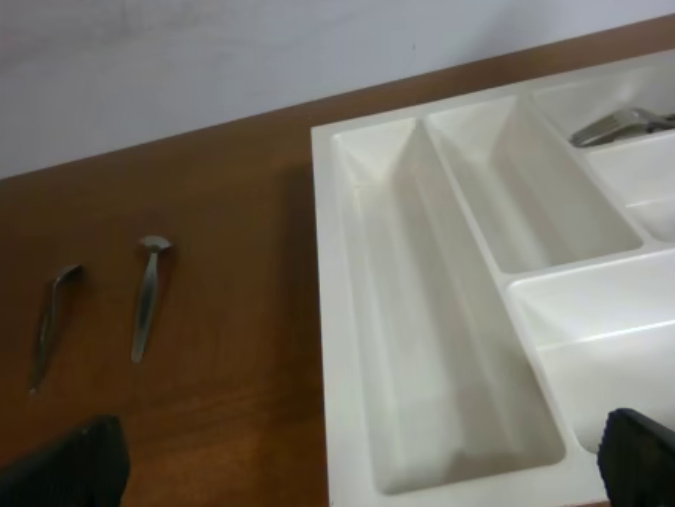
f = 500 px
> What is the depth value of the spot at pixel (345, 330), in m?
About 0.244 m
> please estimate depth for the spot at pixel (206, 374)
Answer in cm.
About 31.1 cm
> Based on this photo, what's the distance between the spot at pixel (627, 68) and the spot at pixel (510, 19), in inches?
About 8.5 in
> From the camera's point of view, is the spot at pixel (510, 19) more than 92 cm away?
No
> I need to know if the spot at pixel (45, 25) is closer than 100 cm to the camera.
Yes
